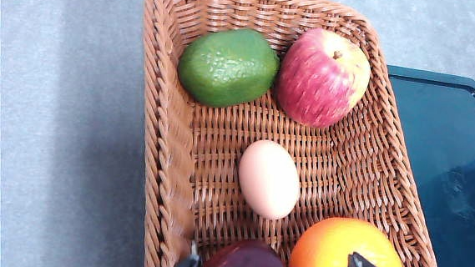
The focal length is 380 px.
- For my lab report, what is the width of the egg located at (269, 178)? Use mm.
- ~42 millimeters
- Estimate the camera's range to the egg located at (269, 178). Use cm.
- ~26.9 centimeters
